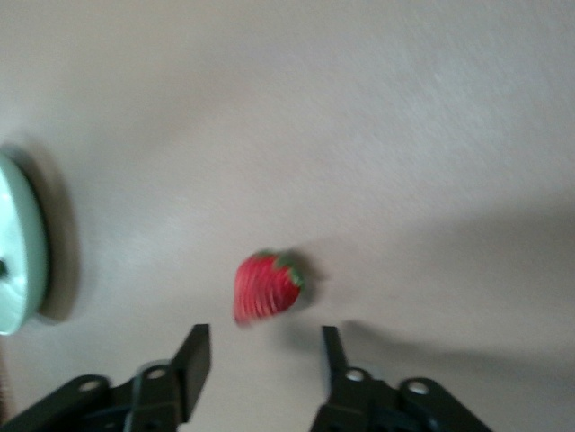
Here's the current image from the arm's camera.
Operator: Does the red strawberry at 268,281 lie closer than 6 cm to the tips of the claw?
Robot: Yes
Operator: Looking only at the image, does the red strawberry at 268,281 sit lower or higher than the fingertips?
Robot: Higher
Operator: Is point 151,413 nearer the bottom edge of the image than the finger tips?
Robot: Yes
